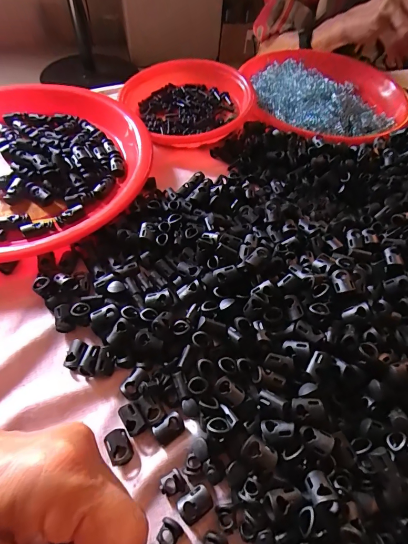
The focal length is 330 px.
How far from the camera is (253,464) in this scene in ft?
0.624

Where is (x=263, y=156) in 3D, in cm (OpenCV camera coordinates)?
(6.4, -12.5, 35.6)

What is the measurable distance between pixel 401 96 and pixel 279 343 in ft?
1.252

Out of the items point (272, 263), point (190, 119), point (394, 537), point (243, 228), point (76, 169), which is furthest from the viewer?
point (190, 119)

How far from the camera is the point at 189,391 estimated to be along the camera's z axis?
0.217 metres

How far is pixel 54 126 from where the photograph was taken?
37.9cm

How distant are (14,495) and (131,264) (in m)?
0.173

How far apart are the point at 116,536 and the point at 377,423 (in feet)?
0.540

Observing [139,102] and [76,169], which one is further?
[139,102]

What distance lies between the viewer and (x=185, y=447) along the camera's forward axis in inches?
8.26

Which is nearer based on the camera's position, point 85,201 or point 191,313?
point 191,313

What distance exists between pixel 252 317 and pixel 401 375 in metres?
0.104

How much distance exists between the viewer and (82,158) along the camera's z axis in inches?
13.12

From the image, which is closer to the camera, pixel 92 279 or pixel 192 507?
pixel 192 507

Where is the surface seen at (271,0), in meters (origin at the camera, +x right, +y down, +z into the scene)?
(0.120, -0.486, 0.587)

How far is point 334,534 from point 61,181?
0.343 m

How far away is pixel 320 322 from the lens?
0.767ft

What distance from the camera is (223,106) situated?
16.18 inches

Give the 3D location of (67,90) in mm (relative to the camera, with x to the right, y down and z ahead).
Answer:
(-163, -216, 391)

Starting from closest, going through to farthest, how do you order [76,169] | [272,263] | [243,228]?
[272,263], [243,228], [76,169]

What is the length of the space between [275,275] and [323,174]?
0.471 ft

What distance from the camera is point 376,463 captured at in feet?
0.624

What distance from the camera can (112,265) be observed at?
0.904 feet
